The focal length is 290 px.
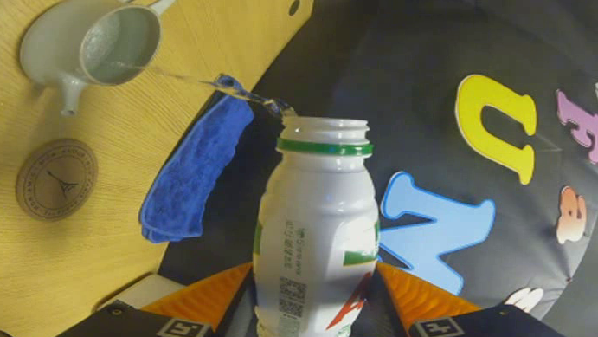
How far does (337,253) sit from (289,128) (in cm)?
5.6

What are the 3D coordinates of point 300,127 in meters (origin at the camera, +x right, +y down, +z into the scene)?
(0.001, -0.017, 0.104)

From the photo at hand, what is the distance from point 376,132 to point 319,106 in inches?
5.35

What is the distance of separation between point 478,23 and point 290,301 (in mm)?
857

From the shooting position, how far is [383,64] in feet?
1.969

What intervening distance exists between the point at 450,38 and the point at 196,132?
660mm

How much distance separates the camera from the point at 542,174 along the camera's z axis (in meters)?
0.545

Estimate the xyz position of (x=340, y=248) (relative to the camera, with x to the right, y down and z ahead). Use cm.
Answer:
(1.6, 3.4, 10.3)

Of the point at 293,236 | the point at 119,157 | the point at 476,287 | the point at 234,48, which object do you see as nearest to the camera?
the point at 293,236

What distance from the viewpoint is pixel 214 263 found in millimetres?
487

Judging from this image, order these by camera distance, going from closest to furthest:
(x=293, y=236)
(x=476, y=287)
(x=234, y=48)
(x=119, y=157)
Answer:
(x=293, y=236) < (x=119, y=157) < (x=234, y=48) < (x=476, y=287)

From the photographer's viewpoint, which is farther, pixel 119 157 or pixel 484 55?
pixel 484 55

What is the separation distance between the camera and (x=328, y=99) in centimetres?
60.7

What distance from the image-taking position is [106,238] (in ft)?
0.793

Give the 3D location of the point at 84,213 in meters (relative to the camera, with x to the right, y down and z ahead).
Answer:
(-0.195, 0.042, 0.201)

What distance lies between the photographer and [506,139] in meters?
0.559

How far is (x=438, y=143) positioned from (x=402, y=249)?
264 mm

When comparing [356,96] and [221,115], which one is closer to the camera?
[221,115]

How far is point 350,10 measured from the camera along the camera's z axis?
2.034 feet

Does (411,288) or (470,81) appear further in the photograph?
(470,81)

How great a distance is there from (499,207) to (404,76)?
39.7 centimetres

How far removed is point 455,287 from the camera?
490 millimetres

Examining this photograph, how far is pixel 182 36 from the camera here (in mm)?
242
